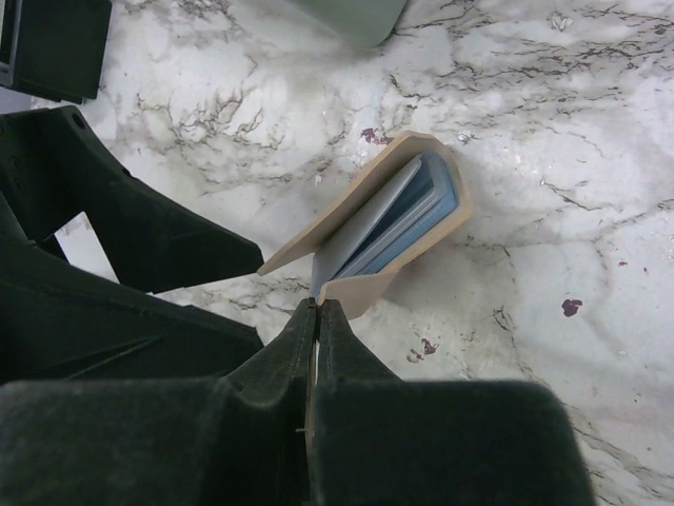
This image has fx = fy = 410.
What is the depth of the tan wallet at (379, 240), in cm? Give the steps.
True span ≈ 4.2 cm
Edge pixels: (340, 197), (403, 266)
Span in the image = sqrt((403 - 340)^2 + (266 - 197)^2) = 93 px
Distance from the camera = focal length * true span / span in the image = 410 * 4.2 / 93 = 18.5 cm
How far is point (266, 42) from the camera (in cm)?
30.7
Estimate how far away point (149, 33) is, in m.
0.388
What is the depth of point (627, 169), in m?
0.189
